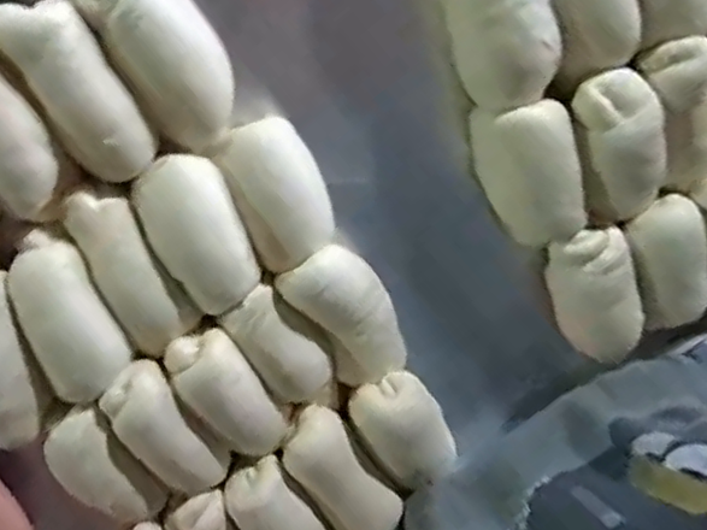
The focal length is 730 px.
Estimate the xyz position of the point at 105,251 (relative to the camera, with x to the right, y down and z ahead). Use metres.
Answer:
(-0.149, -0.008, 0.429)

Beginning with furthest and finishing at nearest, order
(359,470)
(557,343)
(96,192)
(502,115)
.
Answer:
(557,343)
(359,470)
(502,115)
(96,192)

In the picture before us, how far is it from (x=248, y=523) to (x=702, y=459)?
0.981 feet

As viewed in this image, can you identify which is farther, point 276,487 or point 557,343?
point 557,343

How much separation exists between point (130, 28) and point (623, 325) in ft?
1.258

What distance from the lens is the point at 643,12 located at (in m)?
0.461

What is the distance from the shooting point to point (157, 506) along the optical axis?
51.3 cm

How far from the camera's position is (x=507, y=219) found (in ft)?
1.700

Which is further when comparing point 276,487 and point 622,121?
point 276,487

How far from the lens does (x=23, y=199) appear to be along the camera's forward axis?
1.295 ft

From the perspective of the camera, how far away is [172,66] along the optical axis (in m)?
0.388

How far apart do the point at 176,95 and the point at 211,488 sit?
266 millimetres

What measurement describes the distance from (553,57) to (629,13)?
5.9 centimetres

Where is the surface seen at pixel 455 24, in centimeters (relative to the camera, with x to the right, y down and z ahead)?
(6.2, -14.8, 44.7)

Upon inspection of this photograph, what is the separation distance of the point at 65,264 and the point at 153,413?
108 millimetres

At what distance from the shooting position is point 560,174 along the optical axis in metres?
0.487

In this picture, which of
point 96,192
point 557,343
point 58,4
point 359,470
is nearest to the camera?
point 58,4

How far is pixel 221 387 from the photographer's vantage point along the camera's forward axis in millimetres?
457

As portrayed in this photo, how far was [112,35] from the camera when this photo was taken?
36.7 centimetres

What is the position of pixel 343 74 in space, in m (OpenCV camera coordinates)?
(-0.008, -0.155, 0.583)

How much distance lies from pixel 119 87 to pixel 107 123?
0.070ft

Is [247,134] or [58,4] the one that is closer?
[58,4]

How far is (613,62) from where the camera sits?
475 mm
